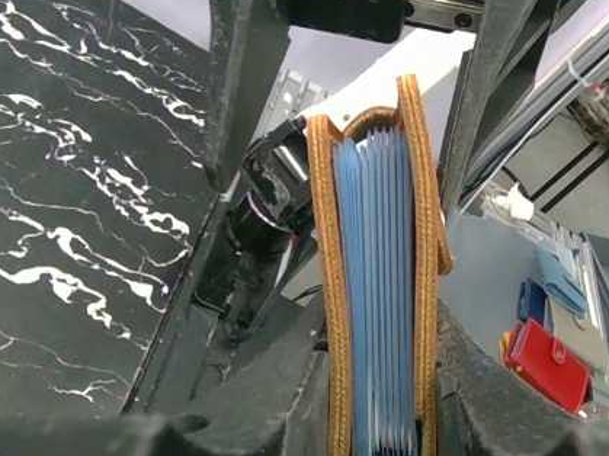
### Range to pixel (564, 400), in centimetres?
About 69.6 cm from the camera.

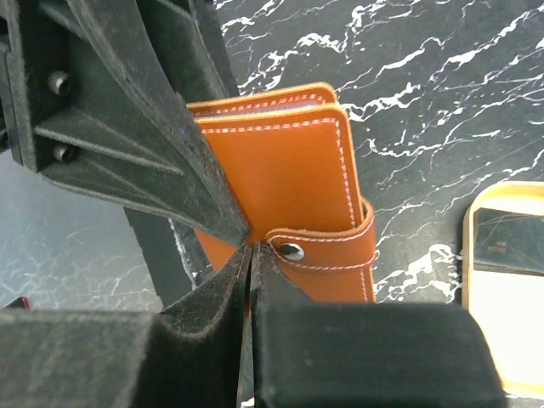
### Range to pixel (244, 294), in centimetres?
About 9.7 cm from the camera.

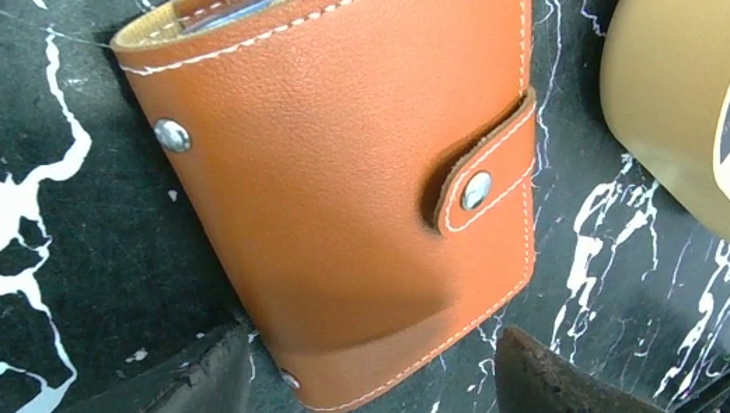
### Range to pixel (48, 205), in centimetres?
About 10.9 cm from the camera.

